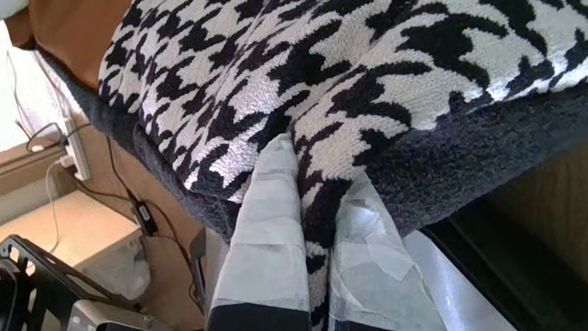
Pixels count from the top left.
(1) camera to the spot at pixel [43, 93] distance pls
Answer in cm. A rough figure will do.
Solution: The depth is 146 cm.
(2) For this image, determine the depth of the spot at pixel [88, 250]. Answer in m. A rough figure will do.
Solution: Maybe 1.22 m.
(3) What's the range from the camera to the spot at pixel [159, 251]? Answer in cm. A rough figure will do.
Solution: It's about 127 cm away.
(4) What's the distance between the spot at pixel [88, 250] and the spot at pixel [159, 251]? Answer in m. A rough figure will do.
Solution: 0.19 m or so.
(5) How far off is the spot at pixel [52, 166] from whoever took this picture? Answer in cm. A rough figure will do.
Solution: The spot at pixel [52, 166] sits about 145 cm away.
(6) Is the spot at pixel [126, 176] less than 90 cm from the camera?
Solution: No
